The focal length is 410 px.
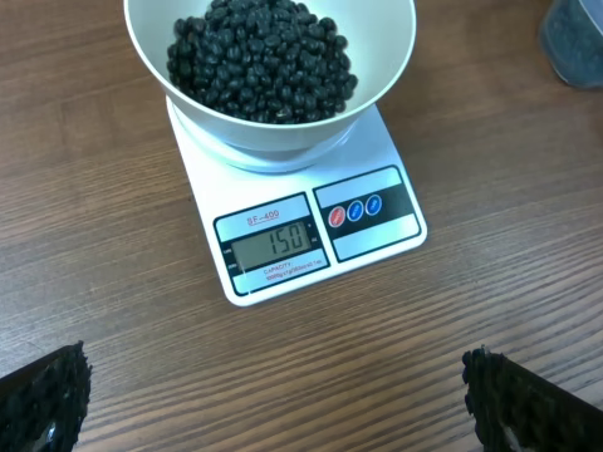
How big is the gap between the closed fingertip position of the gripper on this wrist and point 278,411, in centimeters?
19.2

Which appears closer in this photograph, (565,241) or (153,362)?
(153,362)

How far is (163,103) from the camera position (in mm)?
318

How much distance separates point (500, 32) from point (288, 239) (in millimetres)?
295

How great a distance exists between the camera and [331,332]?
0.285 meters

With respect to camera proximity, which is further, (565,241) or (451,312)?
(565,241)

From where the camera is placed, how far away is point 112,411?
25.2cm

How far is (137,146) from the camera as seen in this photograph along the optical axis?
30.4cm

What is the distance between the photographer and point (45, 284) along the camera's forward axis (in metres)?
0.267

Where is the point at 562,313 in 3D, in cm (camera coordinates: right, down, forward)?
(19.7, 6.6, 31.4)

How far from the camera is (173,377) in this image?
26.2 cm

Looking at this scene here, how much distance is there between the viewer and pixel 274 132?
21.9 cm

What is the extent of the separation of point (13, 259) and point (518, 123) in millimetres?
411

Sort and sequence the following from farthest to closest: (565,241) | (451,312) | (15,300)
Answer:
1. (565,241)
2. (451,312)
3. (15,300)

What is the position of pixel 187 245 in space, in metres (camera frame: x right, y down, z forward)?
(-0.081, 0.014, 0.288)

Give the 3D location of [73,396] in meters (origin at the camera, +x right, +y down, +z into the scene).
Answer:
(-0.050, 0.037, 0.087)

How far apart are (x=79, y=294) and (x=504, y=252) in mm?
313

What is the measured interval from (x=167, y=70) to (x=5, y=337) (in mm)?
202

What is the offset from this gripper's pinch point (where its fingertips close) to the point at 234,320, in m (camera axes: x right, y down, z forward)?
(-0.042, 0.031, 0.183)

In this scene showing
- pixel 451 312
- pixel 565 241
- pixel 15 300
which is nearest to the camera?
pixel 15 300

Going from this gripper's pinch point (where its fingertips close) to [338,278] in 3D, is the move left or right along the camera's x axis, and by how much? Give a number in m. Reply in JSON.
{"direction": "right", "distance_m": 0.031}

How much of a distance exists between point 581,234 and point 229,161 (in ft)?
0.941

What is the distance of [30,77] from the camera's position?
0.309 m

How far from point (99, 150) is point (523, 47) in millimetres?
385

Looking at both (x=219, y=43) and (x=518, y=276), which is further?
(x=518, y=276)

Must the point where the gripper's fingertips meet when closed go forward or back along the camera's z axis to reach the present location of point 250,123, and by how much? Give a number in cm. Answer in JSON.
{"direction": "forward", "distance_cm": 11.2}

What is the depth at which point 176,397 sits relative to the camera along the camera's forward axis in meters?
0.259
